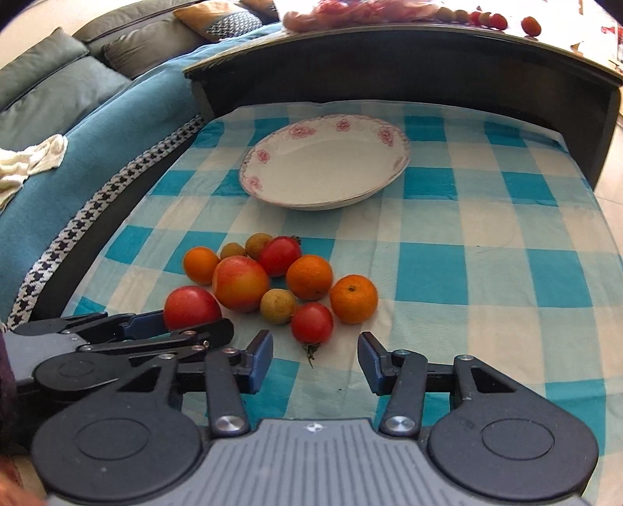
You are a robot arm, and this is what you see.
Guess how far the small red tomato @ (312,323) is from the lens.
7.3 inches.
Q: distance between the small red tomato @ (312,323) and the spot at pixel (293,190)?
6.6 inches.
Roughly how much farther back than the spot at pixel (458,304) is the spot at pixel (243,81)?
6.6 inches.
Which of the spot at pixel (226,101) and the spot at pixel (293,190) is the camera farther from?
The spot at pixel (226,101).
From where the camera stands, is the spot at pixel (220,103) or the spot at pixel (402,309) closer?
The spot at pixel (402,309).
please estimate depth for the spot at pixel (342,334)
7.8 inches.
